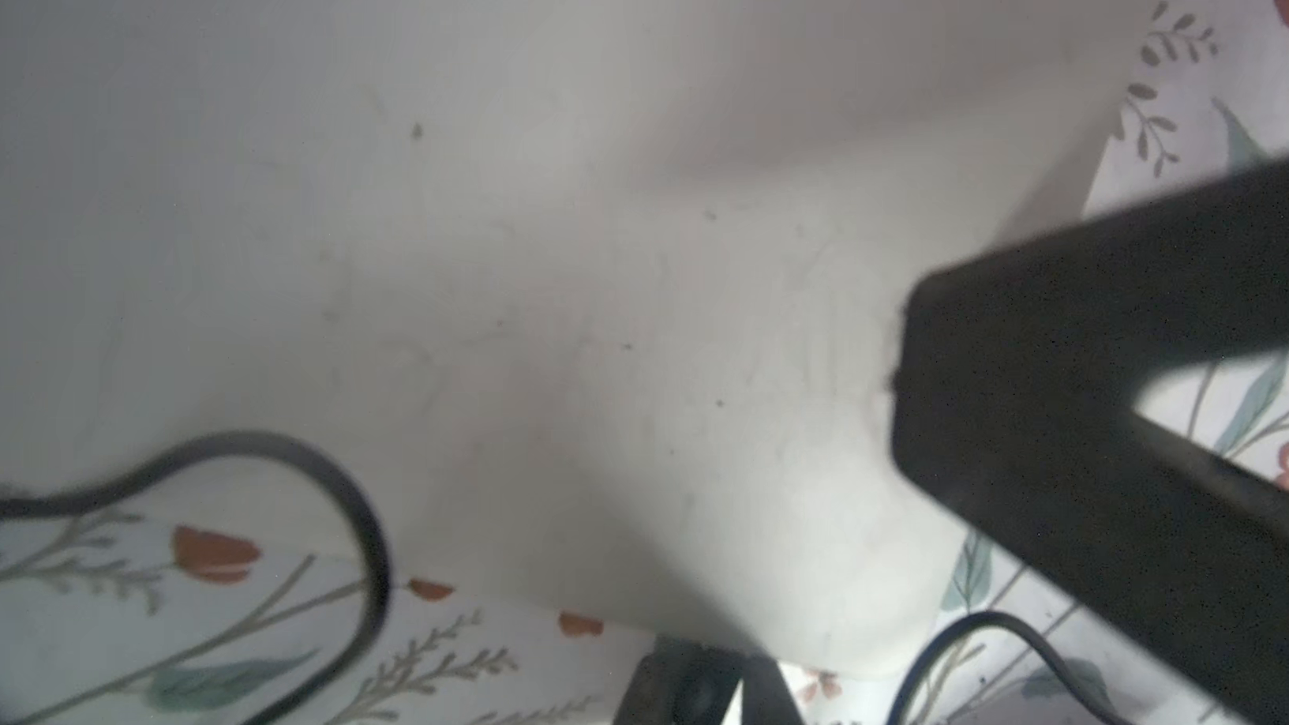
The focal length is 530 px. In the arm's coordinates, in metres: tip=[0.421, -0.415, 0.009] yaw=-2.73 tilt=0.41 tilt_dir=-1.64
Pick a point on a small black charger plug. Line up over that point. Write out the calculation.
Small black charger plug: at (695, 696)
Where the gripper would land: (720, 681)
Gap right in the picture ≈ -0.005 m
Gap up in the picture ≈ 0.003 m
Picture right, in the arm's axes = (cos(yaw), sin(yaw)) = (cos(-2.73), sin(-2.73)) = (-0.916, -0.400)
Picture up, in the arm's axes = (-sin(yaw), cos(yaw)) = (0.400, -0.916)
Move = gap right · picture right + gap up · picture up = -0.005 · (-0.916, -0.400) + 0.003 · (0.400, -0.916) = (0.006, -0.001) m
New position = tip + move = (0.421, -0.415) + (0.006, -0.001) = (0.427, -0.416) m
Distance to move = √(0.006² + (-0.001)²) = 0.006 m
Already lined up (within 0.02 m)? 0.006 < 0.02, so yes
